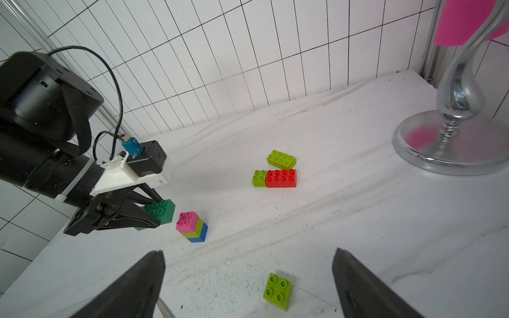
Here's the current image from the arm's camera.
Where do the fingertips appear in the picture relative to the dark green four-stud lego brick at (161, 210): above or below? Below
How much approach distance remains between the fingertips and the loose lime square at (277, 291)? 8.3 centimeters
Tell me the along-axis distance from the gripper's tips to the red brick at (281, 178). 26.0 centimeters
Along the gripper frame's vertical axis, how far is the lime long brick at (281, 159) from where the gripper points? Down: 10.3 centimeters
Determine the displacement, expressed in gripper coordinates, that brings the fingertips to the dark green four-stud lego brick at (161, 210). Left: 14.6 centimeters; down: 11.6 centimeters; forward: 16.6 centimeters
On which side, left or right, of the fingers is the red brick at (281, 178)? Right
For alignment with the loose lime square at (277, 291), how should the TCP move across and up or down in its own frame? Right: 4.0 centimeters; down: 17.8 centimeters
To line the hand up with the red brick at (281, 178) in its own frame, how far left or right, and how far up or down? Right: 6.8 centimeters; down: 11.6 centimeters
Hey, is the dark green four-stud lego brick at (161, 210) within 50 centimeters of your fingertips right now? Yes
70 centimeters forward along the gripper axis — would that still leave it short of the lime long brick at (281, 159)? No
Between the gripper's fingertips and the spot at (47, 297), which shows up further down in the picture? The spot at (47, 297)
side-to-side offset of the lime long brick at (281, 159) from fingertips Right: 7.6 centimeters
